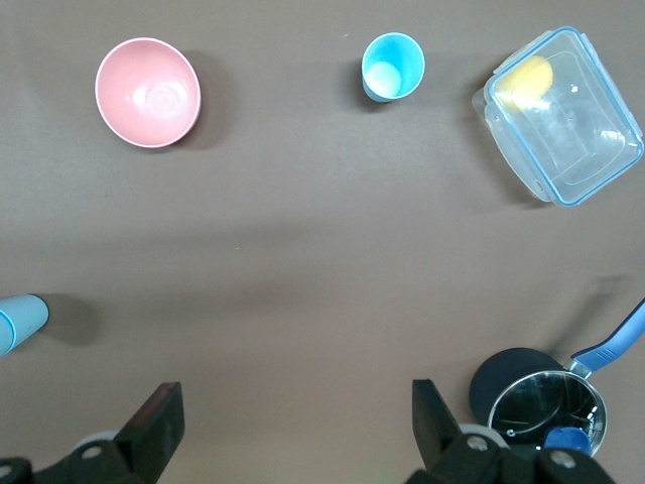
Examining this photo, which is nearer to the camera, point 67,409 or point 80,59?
point 80,59

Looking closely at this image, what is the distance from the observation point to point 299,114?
0.548 metres

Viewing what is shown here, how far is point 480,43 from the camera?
1.754 ft

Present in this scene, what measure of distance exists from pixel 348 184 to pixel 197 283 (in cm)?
27.2

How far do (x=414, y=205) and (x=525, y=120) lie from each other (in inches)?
7.09

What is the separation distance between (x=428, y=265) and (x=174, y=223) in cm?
38.4

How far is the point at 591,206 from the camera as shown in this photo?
22.73 inches

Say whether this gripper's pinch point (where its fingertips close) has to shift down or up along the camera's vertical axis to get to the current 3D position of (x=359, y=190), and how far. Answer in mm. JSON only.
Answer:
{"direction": "up", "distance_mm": 138}

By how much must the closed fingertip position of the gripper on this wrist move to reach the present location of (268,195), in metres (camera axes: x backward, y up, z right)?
(-0.403, 0.130, -0.071)

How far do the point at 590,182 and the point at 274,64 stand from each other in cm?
45.3

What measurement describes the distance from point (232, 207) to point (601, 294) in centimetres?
58.3

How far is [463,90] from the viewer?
0.546 meters

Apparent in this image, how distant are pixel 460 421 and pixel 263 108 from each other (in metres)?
0.582

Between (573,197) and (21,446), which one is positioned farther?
(21,446)

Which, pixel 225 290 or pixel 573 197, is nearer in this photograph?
pixel 573 197

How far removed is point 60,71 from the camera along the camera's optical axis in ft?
1.746

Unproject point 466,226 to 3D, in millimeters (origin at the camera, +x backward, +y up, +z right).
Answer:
(-581, 26, 211)

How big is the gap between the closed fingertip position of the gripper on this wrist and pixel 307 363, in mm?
470

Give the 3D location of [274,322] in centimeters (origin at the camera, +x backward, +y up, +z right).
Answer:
(-60.2, -12.1, -7.8)

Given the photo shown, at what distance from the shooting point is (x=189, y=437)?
63.4 centimetres

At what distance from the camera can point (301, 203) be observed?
1.871ft

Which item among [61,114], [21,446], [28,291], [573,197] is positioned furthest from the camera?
[21,446]

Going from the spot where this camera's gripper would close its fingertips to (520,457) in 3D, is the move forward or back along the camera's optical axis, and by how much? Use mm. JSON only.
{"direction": "back", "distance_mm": 58}

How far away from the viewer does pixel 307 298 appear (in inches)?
23.49

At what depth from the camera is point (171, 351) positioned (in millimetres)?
608

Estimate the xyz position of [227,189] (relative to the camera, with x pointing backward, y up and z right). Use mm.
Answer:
(-565, 79, -141)

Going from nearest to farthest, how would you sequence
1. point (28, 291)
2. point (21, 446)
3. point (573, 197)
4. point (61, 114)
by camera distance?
point (573, 197) < point (61, 114) < point (28, 291) < point (21, 446)
